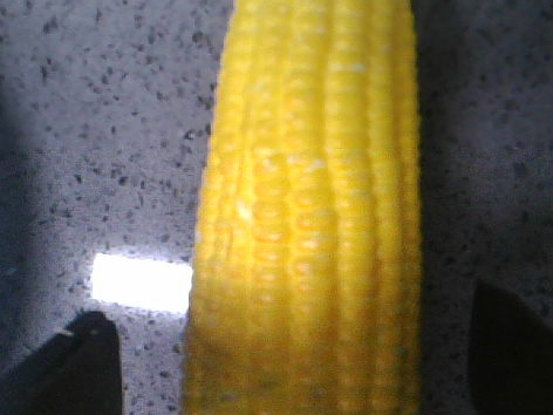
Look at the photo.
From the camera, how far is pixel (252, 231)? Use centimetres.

The depth is 10.8 centimetres.

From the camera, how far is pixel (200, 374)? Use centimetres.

The depth is 11.3 centimetres.

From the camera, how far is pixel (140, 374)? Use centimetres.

The depth is 16.0 centimetres.

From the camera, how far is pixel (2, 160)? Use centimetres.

The depth is 16.8 centimetres.

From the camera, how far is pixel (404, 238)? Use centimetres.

The depth is 11.3 centimetres.

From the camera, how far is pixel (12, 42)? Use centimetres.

The depth is 16.6 centimetres.

